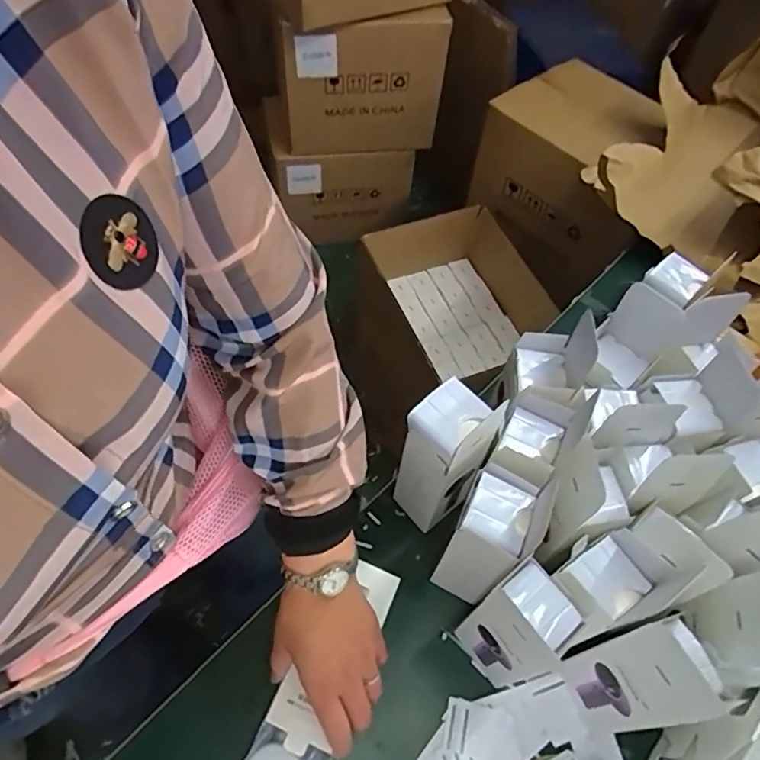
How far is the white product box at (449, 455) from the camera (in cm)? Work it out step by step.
Edge pixels: (470, 390), (406, 514)
Real span ≈ 14.7 cm
Span in pixels = √((470 − 406)² + (514 − 390)²) = 140 px
Focal length ≈ 550 px
Depth = focal length × real span / span in pixels = 550 × 14.7 / 140 = 57.8 cm
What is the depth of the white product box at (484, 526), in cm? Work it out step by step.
Edge pixels: (521, 478), (464, 601)
Real span ≈ 13.6 cm
Span in pixels = √((521 − 464)² + (601 − 478)²) = 136 px
Depth = focal length × real span / span in pixels = 550 × 13.6 / 136 = 55.0 cm
